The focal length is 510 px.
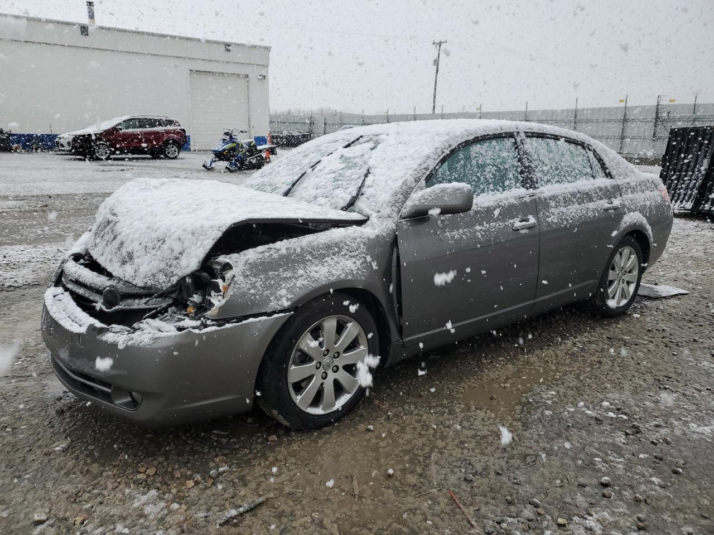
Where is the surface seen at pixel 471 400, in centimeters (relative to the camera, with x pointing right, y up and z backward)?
(64, -74, -284)

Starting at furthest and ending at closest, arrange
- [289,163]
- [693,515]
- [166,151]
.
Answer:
[166,151] > [289,163] > [693,515]

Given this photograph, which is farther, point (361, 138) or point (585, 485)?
point (361, 138)

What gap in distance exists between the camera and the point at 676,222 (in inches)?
344

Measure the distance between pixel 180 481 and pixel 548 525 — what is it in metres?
1.49

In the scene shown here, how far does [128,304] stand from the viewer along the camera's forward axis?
2256 mm

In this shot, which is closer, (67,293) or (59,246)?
(67,293)

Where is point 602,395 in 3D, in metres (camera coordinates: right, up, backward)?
(1.41, -0.73, -2.91)

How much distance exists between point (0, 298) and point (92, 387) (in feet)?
8.99

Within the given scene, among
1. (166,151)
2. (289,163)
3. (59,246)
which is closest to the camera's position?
(289,163)

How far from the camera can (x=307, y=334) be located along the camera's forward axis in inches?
93.0

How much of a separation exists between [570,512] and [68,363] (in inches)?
87.1

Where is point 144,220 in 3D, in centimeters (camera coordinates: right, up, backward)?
(-109, 24, -262)

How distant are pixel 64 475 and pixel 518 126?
325 cm

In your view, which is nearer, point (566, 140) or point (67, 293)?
point (67, 293)

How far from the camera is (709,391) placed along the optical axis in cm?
298

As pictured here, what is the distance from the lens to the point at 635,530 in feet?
6.35

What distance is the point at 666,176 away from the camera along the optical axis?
9.52 metres

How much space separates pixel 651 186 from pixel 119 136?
60.6 ft

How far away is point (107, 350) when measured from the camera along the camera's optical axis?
2082 mm

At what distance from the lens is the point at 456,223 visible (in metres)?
2.87

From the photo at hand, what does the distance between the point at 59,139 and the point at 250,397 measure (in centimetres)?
1990

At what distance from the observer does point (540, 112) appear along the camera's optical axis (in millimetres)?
29500
